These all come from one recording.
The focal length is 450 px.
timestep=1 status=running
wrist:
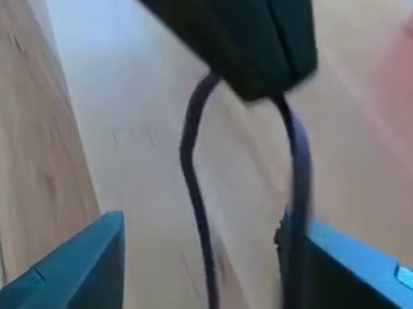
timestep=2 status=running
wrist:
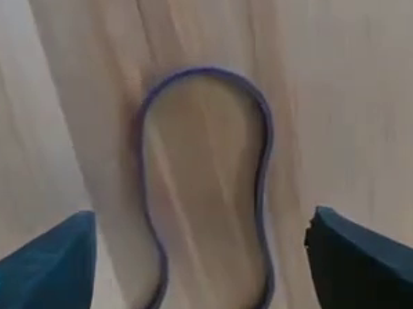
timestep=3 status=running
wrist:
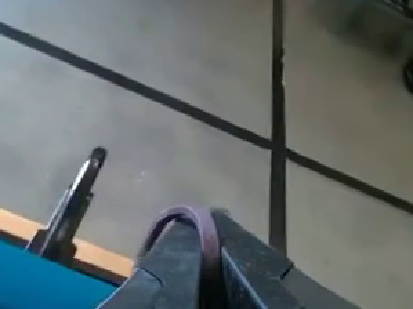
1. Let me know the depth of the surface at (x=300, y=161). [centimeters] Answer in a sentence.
The range from the camera to the surface at (x=300, y=161) is 195.8 centimetres.
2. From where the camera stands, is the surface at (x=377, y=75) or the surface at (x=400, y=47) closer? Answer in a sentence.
Comparing the surface at (x=377, y=75) and the surface at (x=400, y=47), the smaller distance from the camera belongs to the surface at (x=377, y=75).
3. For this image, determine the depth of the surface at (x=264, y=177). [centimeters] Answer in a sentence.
The distance between the lens and the surface at (x=264, y=177) is 177.9 centimetres.
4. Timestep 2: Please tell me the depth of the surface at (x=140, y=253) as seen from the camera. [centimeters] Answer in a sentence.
The distance between the lens and the surface at (x=140, y=253) is 11.8 centimetres.
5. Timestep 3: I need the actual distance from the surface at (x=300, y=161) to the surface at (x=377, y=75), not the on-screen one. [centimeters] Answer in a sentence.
The 3D distance between the surface at (x=300, y=161) and the surface at (x=377, y=75) comes to 129.3 centimetres.
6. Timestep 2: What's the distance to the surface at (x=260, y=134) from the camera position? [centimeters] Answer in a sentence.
The surface at (x=260, y=134) has a depth from the camera of 11.3 centimetres.
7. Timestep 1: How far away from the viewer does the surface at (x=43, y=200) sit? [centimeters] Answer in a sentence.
The distance from the camera to the surface at (x=43, y=200) is 18.9 centimetres.
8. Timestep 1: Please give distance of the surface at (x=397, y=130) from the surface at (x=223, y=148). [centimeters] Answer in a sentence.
The distance of the surface at (x=397, y=130) from the surface at (x=223, y=148) is about 8.3 centimetres.
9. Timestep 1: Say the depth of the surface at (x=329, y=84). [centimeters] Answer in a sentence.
Along the camera's viewing axis, the surface at (x=329, y=84) is 23.5 centimetres out.
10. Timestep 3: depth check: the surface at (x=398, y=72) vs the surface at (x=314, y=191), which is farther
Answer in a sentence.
Between the surface at (x=398, y=72) and the surface at (x=314, y=191), the object deeper in the scene is the surface at (x=398, y=72).
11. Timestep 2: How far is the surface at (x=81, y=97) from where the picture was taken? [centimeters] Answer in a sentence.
The surface at (x=81, y=97) appears at a camera distance of 10.4 centimetres.
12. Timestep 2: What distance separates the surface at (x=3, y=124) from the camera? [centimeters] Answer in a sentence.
From where the picture was taken, the surface at (x=3, y=124) is about 10.3 centimetres away.
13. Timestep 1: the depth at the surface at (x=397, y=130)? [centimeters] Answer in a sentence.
The camera is separated from the surface at (x=397, y=130) by 21.9 centimetres.
